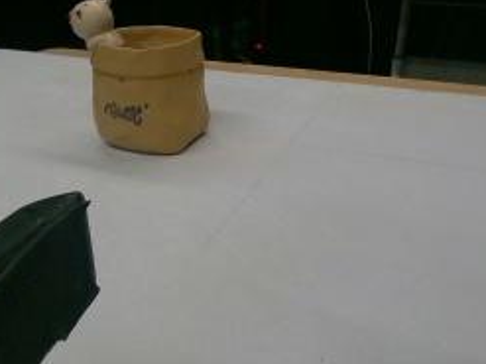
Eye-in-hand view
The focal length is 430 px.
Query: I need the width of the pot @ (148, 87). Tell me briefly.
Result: I'd say 7.7 cm.
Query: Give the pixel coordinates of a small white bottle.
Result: I can't find the small white bottle in this picture.
